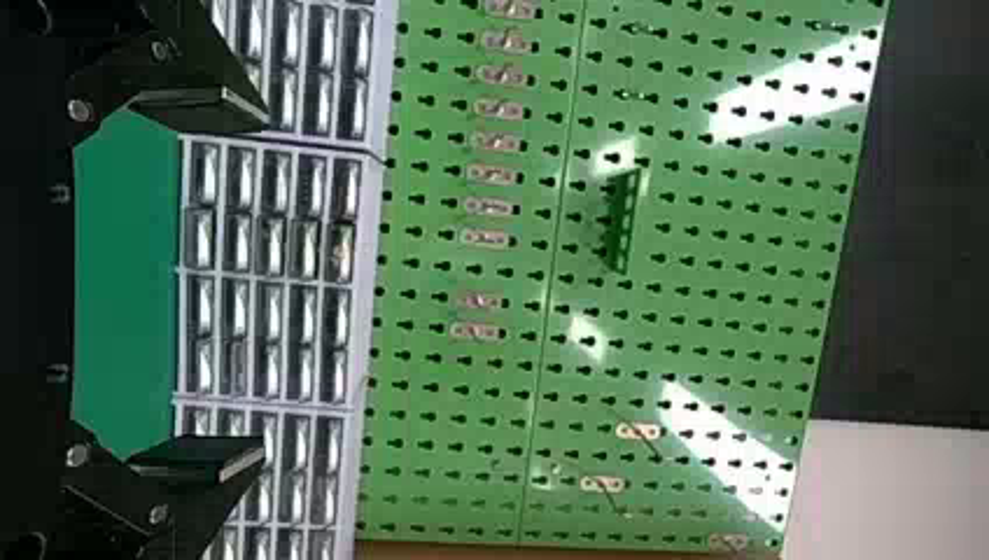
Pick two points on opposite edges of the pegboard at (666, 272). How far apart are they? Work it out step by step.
Real size ~ 75.4 cm
Endpoints: (384, 250), (830, 285)
Size in pixels = sqrt((830 - 384)**2 + (285 - 250)**2) = 447 px
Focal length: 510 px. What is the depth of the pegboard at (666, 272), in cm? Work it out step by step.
Distance from the camera = focal length * real size / size in pixels = 510 * 75.4 / 447 = 86.0 cm
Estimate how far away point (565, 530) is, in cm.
87.6
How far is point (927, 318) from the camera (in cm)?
96.3
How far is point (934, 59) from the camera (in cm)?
88.9
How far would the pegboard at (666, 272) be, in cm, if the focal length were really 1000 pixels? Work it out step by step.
Distance from the camera = focal length * real size / size in pixels = 1000 * 75.4 / 447 = 168.7 cm
